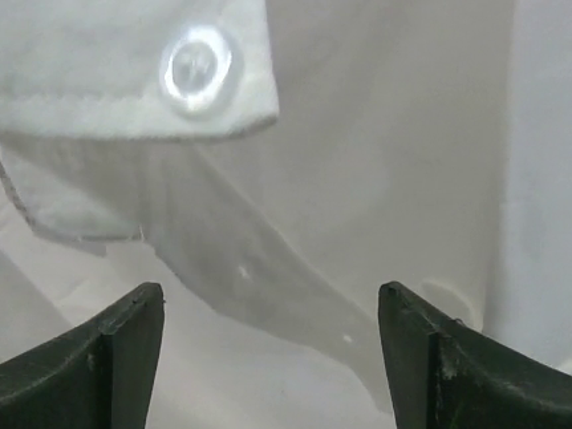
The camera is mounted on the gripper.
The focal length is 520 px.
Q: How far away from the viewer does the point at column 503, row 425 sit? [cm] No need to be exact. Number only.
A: 7
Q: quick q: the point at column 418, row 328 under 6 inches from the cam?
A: yes
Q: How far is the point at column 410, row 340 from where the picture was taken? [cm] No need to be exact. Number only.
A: 12
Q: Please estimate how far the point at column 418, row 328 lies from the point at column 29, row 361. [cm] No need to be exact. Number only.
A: 8
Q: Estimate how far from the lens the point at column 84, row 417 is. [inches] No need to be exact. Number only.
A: 3
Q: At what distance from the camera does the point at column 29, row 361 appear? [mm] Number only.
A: 87
